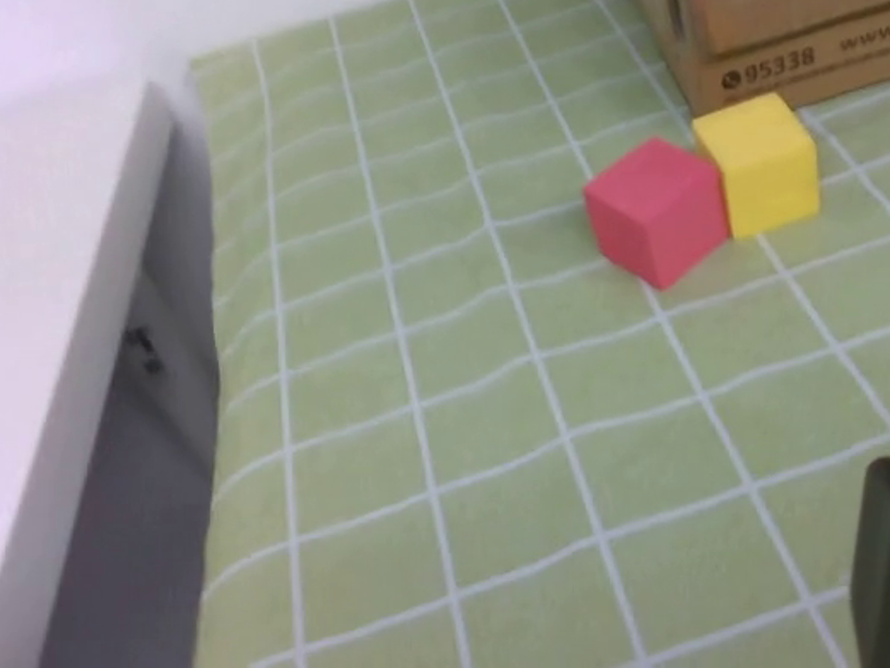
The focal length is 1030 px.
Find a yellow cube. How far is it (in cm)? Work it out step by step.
Pixel: (755, 139)
Opposite edges: (741, 102), (783, 223)
Size in the image = √((783 - 741)² + (223 - 102)²) = 128 px
Actual size ≈ 4.9 cm
Depth = focal length × actual size / size in the image = 1030 × 4.9 / 128 = 39.4 cm
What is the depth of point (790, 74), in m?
0.431
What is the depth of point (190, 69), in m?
0.628
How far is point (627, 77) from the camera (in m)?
0.499
